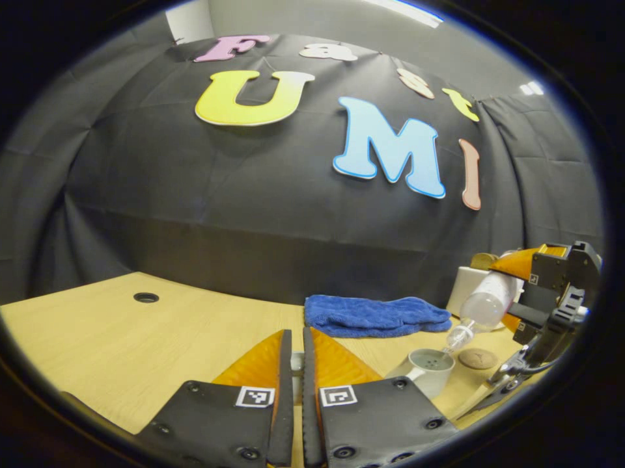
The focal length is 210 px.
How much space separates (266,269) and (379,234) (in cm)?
31.3

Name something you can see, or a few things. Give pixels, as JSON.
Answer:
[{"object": "teapot lid", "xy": [297, 361]}]

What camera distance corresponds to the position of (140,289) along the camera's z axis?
1.126 ft

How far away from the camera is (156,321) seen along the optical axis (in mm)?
246

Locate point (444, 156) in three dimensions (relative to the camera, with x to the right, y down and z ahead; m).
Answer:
(0.472, -0.310, 0.580)

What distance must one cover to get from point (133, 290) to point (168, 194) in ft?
0.95

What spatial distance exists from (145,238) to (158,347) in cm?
38.7

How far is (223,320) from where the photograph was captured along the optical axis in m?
0.33

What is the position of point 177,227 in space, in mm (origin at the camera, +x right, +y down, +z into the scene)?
(-340, -22, 447)

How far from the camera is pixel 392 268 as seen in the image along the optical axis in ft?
1.82

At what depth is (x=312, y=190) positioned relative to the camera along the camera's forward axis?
508mm

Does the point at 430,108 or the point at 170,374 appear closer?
the point at 170,374

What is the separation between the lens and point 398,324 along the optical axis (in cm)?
38.9

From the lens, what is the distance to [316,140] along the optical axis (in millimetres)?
509

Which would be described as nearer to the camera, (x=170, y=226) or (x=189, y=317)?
(x=189, y=317)

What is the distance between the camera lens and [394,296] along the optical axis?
566 mm

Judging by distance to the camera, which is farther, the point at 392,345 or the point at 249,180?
the point at 249,180

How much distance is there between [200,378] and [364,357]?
25.0 centimetres
